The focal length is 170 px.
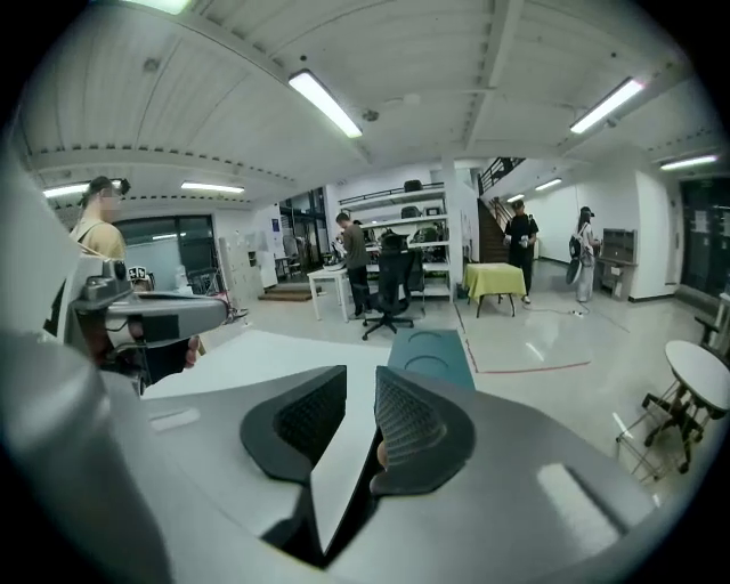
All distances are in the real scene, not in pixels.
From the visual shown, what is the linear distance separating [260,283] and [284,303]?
154.2 centimetres

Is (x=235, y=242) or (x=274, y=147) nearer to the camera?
(x=274, y=147)

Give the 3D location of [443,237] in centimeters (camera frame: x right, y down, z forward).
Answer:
(151.3, -91.3, 305.2)

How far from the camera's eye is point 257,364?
1.483 ft

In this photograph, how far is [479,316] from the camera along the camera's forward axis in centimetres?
213.3

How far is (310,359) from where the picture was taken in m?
0.468

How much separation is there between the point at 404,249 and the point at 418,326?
1072mm

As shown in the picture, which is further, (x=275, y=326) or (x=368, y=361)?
(x=275, y=326)

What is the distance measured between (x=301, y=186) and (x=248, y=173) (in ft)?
4.590

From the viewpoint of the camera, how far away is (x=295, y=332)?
7.946 ft

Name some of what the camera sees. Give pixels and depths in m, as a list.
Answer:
- teal lid (431, 356): 0.313 m

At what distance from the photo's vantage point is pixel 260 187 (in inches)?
144.78

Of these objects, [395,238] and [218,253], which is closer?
[395,238]

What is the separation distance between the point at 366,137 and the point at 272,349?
10.816 feet

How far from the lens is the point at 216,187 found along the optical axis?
2325mm

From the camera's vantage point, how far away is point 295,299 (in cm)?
393.3

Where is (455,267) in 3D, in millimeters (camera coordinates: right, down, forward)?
(1648, -329, 2866)

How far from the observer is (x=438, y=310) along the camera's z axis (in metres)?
2.538
